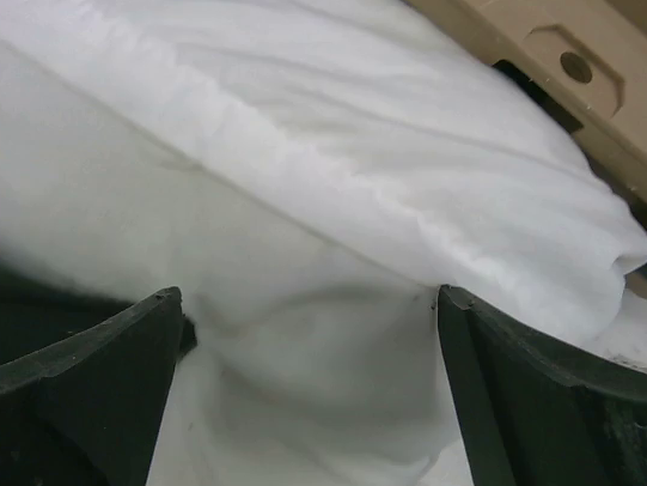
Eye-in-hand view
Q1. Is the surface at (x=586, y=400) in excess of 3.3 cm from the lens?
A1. yes

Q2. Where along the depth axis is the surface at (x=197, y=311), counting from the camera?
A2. Around 18.2 cm.

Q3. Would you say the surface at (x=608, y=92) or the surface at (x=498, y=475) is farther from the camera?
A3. Probably the surface at (x=608, y=92).

